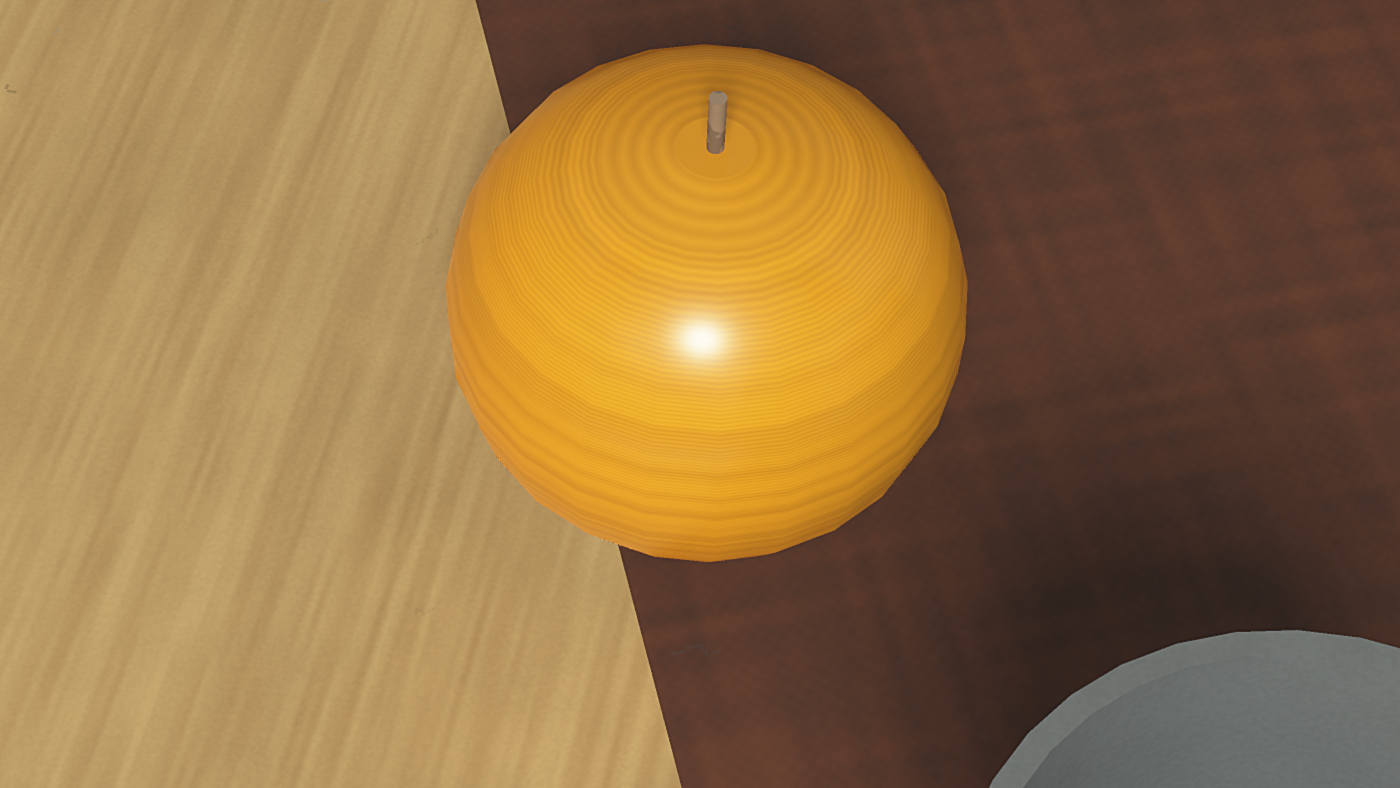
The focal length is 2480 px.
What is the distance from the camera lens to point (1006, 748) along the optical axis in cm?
37.1

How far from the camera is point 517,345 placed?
1.132ft

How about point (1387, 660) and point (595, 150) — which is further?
point (595, 150)

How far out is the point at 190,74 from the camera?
0.443 m

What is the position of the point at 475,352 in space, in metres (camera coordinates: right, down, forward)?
(-0.032, -0.006, 0.354)

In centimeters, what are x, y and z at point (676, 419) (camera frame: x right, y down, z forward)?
(-0.3, 0.3, 33.8)

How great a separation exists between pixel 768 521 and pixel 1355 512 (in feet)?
0.345

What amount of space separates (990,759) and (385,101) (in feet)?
0.531

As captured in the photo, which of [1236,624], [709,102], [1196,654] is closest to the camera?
[1196,654]

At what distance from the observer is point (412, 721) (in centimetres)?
37.1

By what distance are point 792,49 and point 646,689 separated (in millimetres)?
133

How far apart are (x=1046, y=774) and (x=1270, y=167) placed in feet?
0.661

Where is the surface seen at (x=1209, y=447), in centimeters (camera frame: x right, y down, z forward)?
(8.3, 0.9, 40.3)

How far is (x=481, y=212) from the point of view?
355mm

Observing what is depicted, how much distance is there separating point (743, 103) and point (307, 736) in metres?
0.114

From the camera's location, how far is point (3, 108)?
437 mm

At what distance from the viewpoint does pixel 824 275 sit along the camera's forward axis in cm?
33.8

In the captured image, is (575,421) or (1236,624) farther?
(1236,624)

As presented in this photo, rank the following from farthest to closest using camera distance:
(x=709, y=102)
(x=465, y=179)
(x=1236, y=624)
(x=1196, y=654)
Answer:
(x=465, y=179)
(x=1236, y=624)
(x=709, y=102)
(x=1196, y=654)

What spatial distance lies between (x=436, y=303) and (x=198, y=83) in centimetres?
6.6

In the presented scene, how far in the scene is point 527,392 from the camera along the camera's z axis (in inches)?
13.60

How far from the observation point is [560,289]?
0.340 metres
